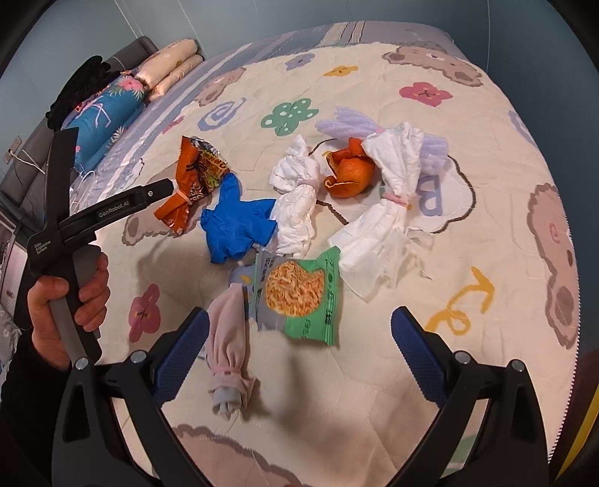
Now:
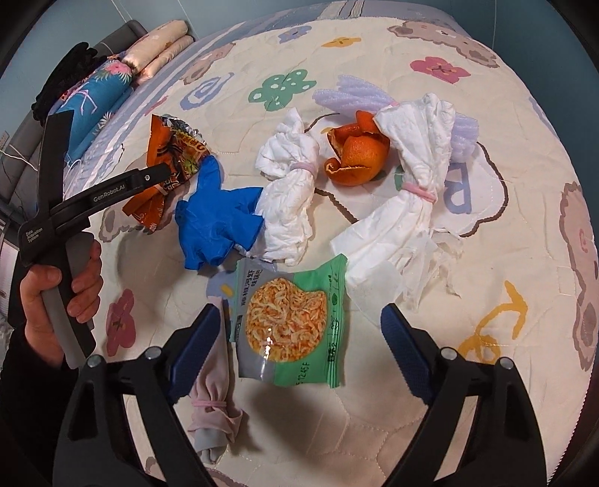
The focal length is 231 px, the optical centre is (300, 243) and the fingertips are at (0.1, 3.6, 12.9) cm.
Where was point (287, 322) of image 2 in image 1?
[295, 288]
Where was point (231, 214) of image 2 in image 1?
[251, 219]
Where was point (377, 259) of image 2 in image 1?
[363, 249]
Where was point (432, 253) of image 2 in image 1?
[405, 245]
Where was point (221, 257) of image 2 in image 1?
[243, 252]
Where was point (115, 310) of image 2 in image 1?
[140, 303]
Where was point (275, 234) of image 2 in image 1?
[285, 234]
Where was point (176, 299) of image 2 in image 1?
[201, 288]
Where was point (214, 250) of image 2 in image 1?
[237, 246]
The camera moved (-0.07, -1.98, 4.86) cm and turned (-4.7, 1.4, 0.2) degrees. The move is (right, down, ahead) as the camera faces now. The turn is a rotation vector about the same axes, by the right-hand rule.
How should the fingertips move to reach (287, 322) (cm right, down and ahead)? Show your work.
Match in image 1: (295, 288)
Lens distortion: small
With the camera's turn undone = (295, 288) rotated by (4.7, -1.4, -0.2) degrees = (290, 269)
Disparity in y = 269 − 322 = -53 px
Pixels from centre = 269 − 243 = 26 px
Depth = (focal length × move down − pixels from centre × move ahead) ÷ disparity = (231 × (-1.98) − 26 × 4.86) ÷ (-53) = (-457.38 − 126.36) ÷ (-53) = -583.74 ÷ (-53) = 11.0 cm
Right of the camera ≈ -0.7 cm
Down from the camera ≈ 4.0 cm
Offset = (right, down, depth) − fingertips = (-0.7, 4.0, 11.0) − (0.1, 3.6, 12.9) = (-0.8, 0.4, -1.9) cm
Between the fingers? yes
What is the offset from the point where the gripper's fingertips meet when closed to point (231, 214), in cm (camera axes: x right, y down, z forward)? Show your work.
Match in image 1: (251, 219)
Lens distortion: small
With the camera's turn undone = (251, 219) rotated by (4.7, -1.4, -0.2) degrees = (244, 200)
Disparity in y = 200 − 214 = -14 px
Pixels from centre = 200 − 243 = -43 px
Depth = (focal length × move down − pixels from centre × move ahead) ÷ disparity = (231 × (-1.98) − (-43) × 4.86) ÷ (-14) = (-457.38 − (-208.98)) ÷ (-14) = -248.4 ÷ (-14) = 17.7 cm
Right of the camera ≈ -5.5 cm
Down from the camera ≈ -2.3 cm
Offset = (right, down, depth) − fingertips = (-5.5, -2.3, 17.7) − (0.1, 3.6, 12.9) = (-5.6, -5.9, 4.8) cm
Between the fingers? no
